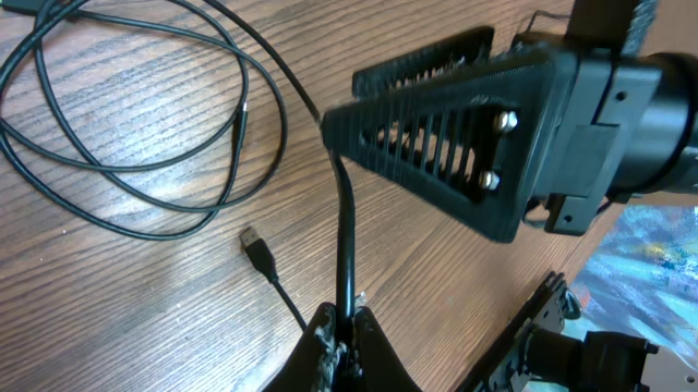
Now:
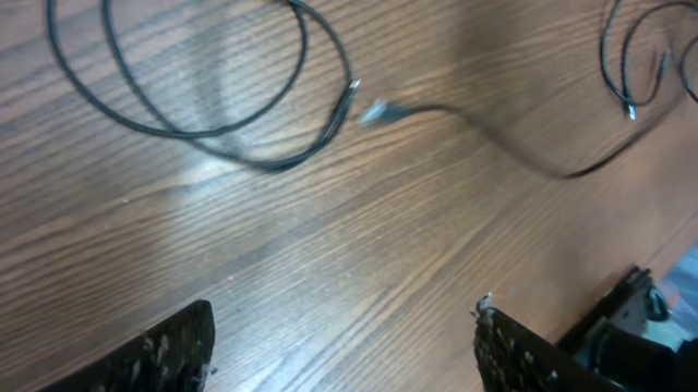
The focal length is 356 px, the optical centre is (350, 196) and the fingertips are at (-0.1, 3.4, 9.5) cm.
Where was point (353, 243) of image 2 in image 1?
[302, 263]
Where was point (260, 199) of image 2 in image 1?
[208, 225]
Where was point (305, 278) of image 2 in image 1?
[255, 300]
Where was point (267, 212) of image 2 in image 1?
[216, 237]
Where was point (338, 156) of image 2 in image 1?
[284, 181]
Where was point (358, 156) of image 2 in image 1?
[303, 180]
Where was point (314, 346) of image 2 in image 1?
[266, 369]
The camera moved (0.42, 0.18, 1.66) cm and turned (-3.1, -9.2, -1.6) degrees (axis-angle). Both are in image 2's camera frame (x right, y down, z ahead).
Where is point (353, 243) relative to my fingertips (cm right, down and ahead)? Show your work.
In image 1: (302, 263)
Lens distortion: small
Without the rotation = (302, 263) rotated by (3.1, 9.2, 1.6) degrees = (358, 242)
Shift in x = 358 - 353 = 5 px, too small to triangulate
Depth ≈ 30.6 cm
Right of the camera = (x - centre x) × depth / focal length = (353 - 350) × 30.6 / 356 = 0.3 cm
Down from the camera = (y - centre y) × depth / focal length = (243 - 196) × 30.6 / 356 = 4.0 cm
From the fingertips = (right, down, depth) - fingertips = (0.3, 4.0, 30.6) - (-0.1, 3.4, 9.5) = (0.4, 0.6, 21.1) cm
Is that point where the fingertips would close? no
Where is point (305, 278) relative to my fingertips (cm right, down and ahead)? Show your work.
In image 1: (255, 300)
Lens distortion: small
Without the rotation = (255, 300) rotated by (3.1, 9.2, 1.6) degrees = (313, 275)
Shift in x = 313 - 305 = 8 px, too small to triangulate
Depth ≈ 28.9 cm
Right of the camera = (x - centre x) × depth / focal length = (305 - 350) × 28.9 / 356 = -3.7 cm
Down from the camera = (y - centre y) × depth / focal length = (278 - 196) × 28.9 / 356 = 6.7 cm
From the fingertips = (right, down, depth) - fingertips = (-3.7, 6.7, 28.9) - (-0.1, 3.4, 9.5) = (-3.6, 3.3, 19.4) cm
Is that point where the fingertips would close? no
